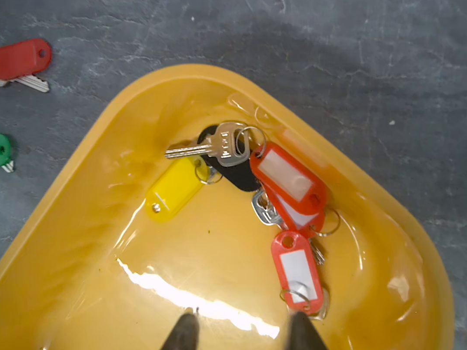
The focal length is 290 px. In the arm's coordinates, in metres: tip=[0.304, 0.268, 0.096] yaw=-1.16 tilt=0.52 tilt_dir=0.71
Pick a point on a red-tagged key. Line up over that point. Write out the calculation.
Red-tagged key: pixel (291, 245)
Going straight down, the gripper lands at: (268, 248)
Error right in the picture ~ 0.014 m
Error up in the picture ~ 0.005 m
Picture right, in the arm's axes = (cos(yaw), sin(yaw)) = (cos(-1.16), sin(-1.16)) = (0.399, -0.917)
Picture up, in the arm's axes = (-sin(yaw), cos(yaw)) = (0.917, 0.399)
Move = error right * picture right + error up * picture up = 0.014 * (0.399, -0.917) + 0.005 * (0.917, 0.399) = (0.010, -0.011) m
New position = tip + move = (0.304, 0.268) + (0.010, -0.011) = (0.314, 0.257) m
Length of the move = sqrt(0.010**2 + (-0.011)**2) = 0.015 m
Already lined up (within 0.02 m)? 0.015 < 0.02, so yes
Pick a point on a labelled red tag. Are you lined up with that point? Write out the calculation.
Labelled red tag: pixel (18, 60)
Going straight down, the gripper lands at: (268, 248)
Error right in the picture ~ -0.178 m
Error up in the picture ~ 0.116 m
Picture right, in the arm's axes = (cos(yaw), sin(yaw)) = (cos(-1.16), sin(-1.16)) = (0.399, -0.917)
Picture up, in the arm's axes = (-sin(yaw), cos(yaw)) = (0.917, 0.399)
Move = error right * picture right + error up * picture up = -0.178 * (0.399, -0.917) + 0.116 * (0.917, 0.399) = (0.035, 0.210) m
New position = tip + move = (0.304, 0.268) + (0.035, 0.210) = (0.339, 0.478) m
Length of the move = sqrt(0.035**2 + 0.210**2) = 0.213 m
Lined up (within 0.02 m)? 0.213 >= 0.02, so no
